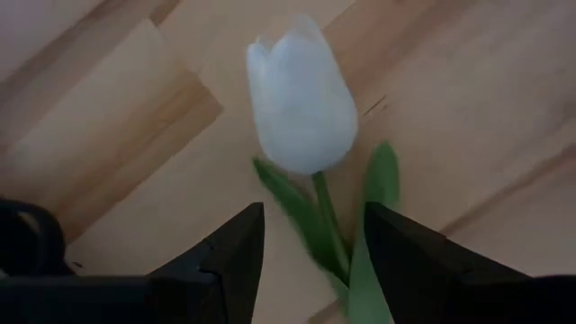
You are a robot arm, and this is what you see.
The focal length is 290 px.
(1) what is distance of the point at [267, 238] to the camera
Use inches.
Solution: 5.0
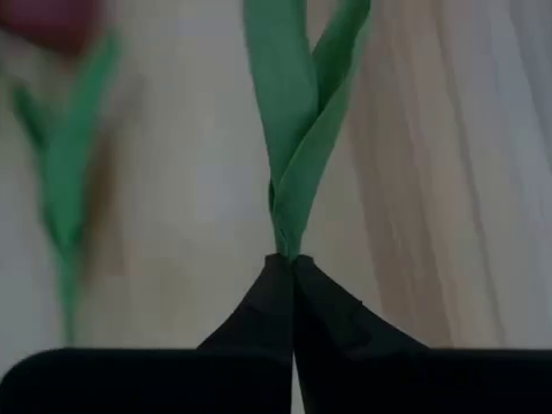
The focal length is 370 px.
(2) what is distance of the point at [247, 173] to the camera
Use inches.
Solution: 6.5
